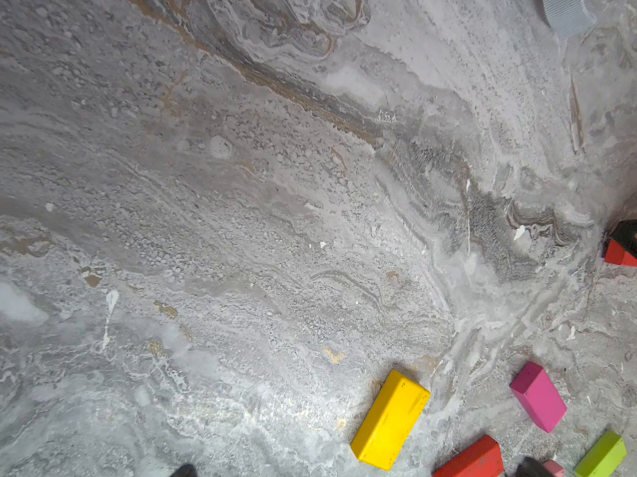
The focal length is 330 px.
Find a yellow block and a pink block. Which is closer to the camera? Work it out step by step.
Yellow block: pixel (393, 414), depth ≈ 22.0 cm
Pink block: pixel (534, 389), depth ≈ 27.2 cm
Comparison: 22.0 < 27.2
Closer to the camera: yellow block
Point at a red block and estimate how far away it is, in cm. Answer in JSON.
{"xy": [475, 467], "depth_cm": 26.4}
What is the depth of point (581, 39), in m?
0.242
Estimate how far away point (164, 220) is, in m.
0.160
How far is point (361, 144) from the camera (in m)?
0.192
